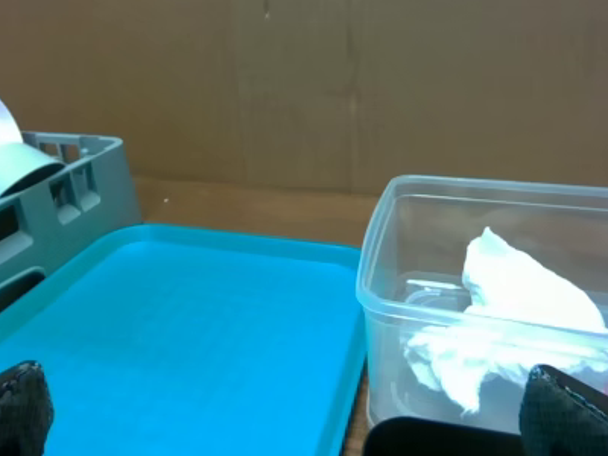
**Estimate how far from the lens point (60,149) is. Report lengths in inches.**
22.7 inches

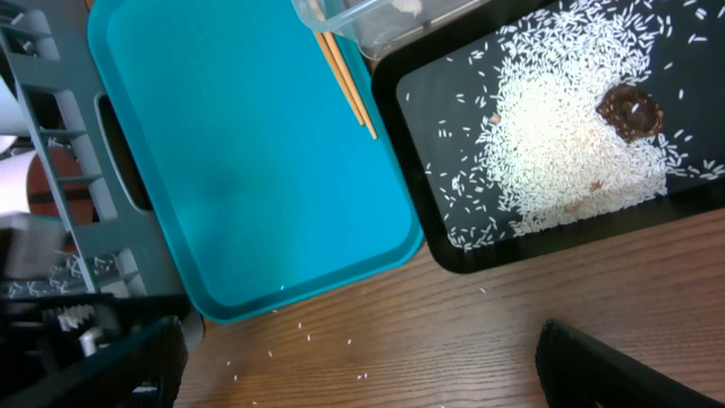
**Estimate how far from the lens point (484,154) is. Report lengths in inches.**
12.2 inches

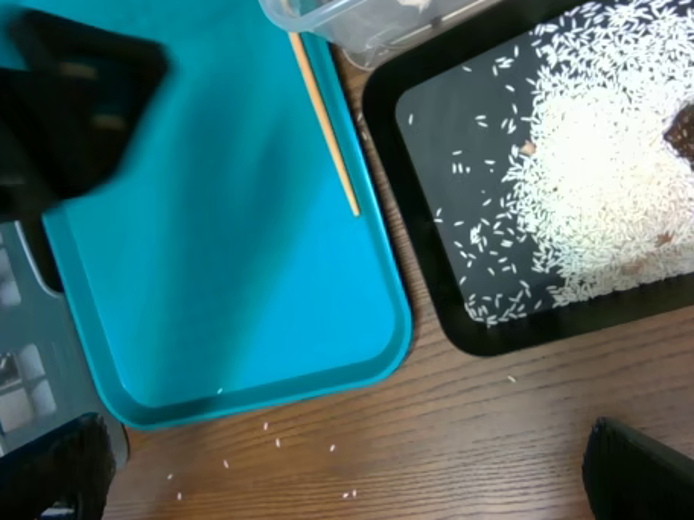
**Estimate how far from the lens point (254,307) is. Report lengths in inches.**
15.4 inches

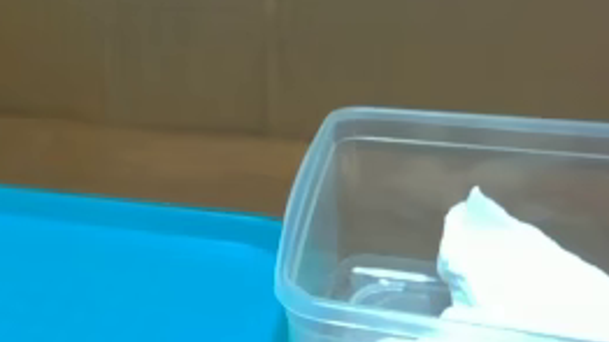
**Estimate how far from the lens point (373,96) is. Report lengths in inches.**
24.4 inches

